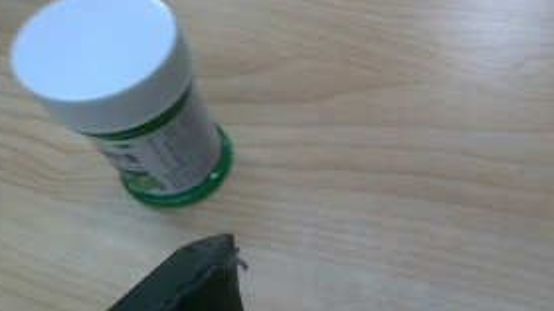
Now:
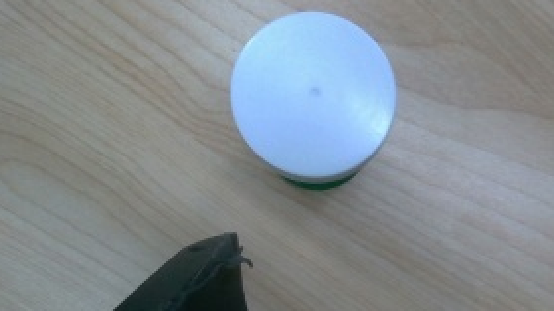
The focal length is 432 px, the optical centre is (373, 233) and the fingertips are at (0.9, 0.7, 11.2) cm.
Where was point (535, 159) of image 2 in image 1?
[400, 118]
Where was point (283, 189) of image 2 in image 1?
[148, 215]
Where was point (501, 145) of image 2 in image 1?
[362, 117]
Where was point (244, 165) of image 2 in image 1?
[106, 206]
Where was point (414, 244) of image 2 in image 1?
[309, 228]
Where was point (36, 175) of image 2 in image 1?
out of view
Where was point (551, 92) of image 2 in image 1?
[391, 67]
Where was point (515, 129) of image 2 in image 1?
[370, 102]
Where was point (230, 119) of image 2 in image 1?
[90, 172]
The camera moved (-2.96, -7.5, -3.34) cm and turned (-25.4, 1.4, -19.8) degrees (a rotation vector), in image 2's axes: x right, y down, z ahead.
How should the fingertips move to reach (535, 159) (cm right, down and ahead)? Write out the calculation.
In image 1: (400, 118)
Lens distortion: small
With the camera's turn undone = (400, 118) rotated by (25.4, -1.4, 19.8) degrees = (480, -107)
Parallax in y = -107 - 159 = -266 px
Pixels from centre = -107 - 233 = -340 px
Depth = (focal length · move down - pixels from centre · move ahead) / parallax = (432 · (-7.5) - (-340) · (-3.34)) / (-266) = (-3240 - 1135.6) / (-266) = -4375.6 / (-266) = 16.4 cm
Right of the camera = (x - centre x) · depth / focal length = (535 - 373) · 16.4 / 432 = 6.1 cm
Down from the camera = (y - centre y) · depth / focal length = (159 - 233) · 16.4 / 432 = -2.8 cm
From the fingertips = (right, down, depth) - fingertips = (6.1, -2.8, 16.4) - (0.9, 0.7, 11.2) = (5.2, -3.5, 5.2) cm
Would closing now pinch that exact spot? no
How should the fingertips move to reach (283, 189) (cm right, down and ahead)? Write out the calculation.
In image 1: (148, 215)
Lens distortion: small
With the camera's turn undone = (148, 215) rotated by (25.4, -1.4, 19.8) degrees = (153, -91)
Parallax in y = -91 - 189 = -280 px
Pixels from centre = -91 - 233 = -324 px
Depth = (focal length · move down - pixels from centre · move ahead) / parallax = (432 · (-7.5) - (-324) · (-3.34)) / (-280) = (-3240 - 1082.16) / (-280) = -4322.16 / (-280) = 15.4 cm
Right of the camera = (x - centre x) · depth / focal length = (283 - 373) · 15.4 / 432 = -3.2 cm
Down from the camera = (y - centre y) · depth / focal length = (189 - 233) · 15.4 / 432 = -1.6 cm
From the fingertips = (right, down, depth) - fingertips = (-3.2, -1.6, 15.4) - (0.9, 0.7, 11.2) = (-4.1, -2.3, 4.2) cm
Would closing now pinch that exact spot? no
